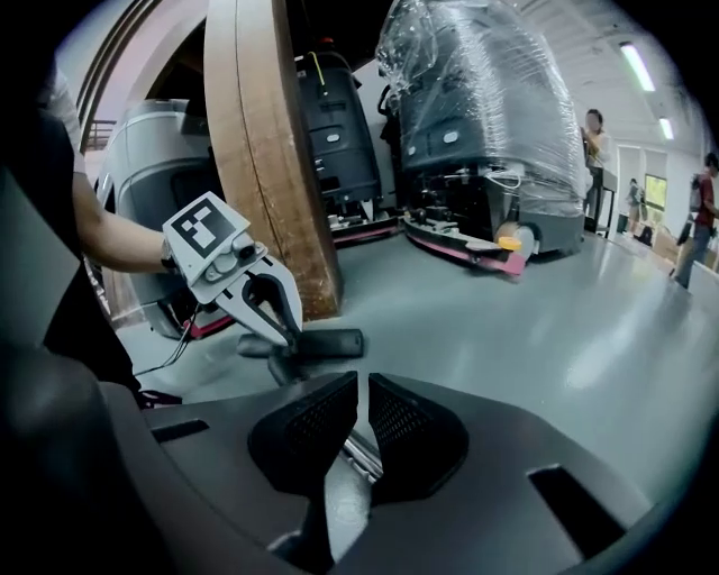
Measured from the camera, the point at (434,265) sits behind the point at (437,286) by 110 mm.
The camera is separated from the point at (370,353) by 276 mm.
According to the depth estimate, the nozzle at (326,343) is 278 mm from the camera.
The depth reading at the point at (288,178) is 229 mm.
